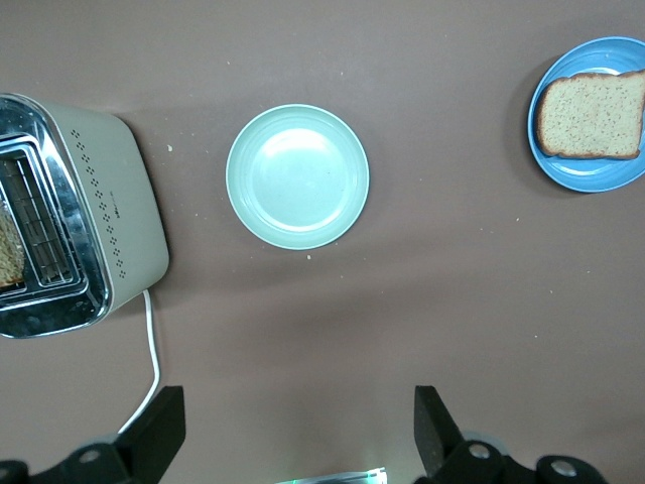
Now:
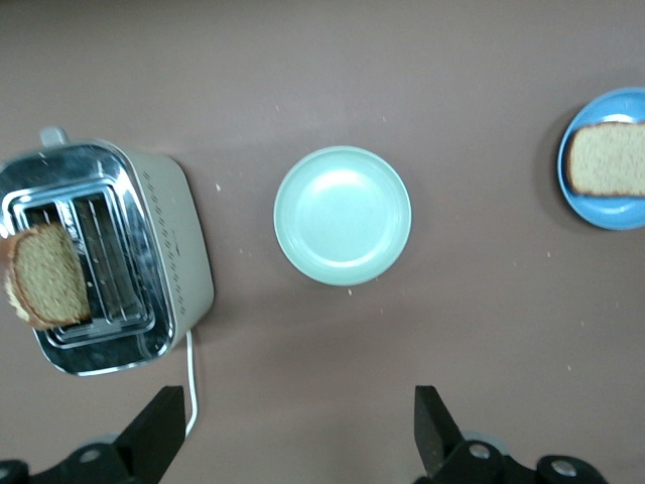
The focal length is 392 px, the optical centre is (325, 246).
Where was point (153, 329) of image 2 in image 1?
[87, 292]
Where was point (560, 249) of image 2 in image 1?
[530, 213]
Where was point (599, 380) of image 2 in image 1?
[565, 348]
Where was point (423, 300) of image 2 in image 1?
[385, 266]
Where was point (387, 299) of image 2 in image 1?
[347, 265]
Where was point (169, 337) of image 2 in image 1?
[105, 301]
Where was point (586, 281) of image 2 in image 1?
[555, 247]
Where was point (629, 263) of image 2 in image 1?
[602, 229]
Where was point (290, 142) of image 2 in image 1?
[243, 99]
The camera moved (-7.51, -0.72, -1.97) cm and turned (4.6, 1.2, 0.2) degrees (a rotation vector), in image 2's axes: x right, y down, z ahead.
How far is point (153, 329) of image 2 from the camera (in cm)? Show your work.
Same point in image 1: (87, 292)
Lens distortion: small
Without the rotation = (87, 292) rotated by (-4.6, -1.2, -0.2) degrees = (73, 326)
Shift in x = 73 - 153 = -80 px
Pixels from centre = 73 - 325 = -252 px
Depth = (focal length × move right - pixels from centre × move ahead) / shift = (392 × (-7.51) - (-252) × (-1.97)) / (-80) = (-2943.92 - 496.44) / (-80) = -3440.36 / (-80) = 43.0 cm
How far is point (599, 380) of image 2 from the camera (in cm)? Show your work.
Same point in image 1: (565, 348)
Lens distortion: small
Without the rotation = (565, 348) rotated by (-4.6, -1.2, -0.2) degrees = (560, 380)
Shift in x = 560 - 599 = -39 px
Pixels from centre = 560 - 325 = 235 px
Depth = (focal length × move right - pixels from centre × move ahead) / shift = (392 × (-7.51) - 235 × (-1.97)) / (-39) = (-2943.92 - (-462.95)) / (-39) = -2480.97 / (-39) = 63.6 cm
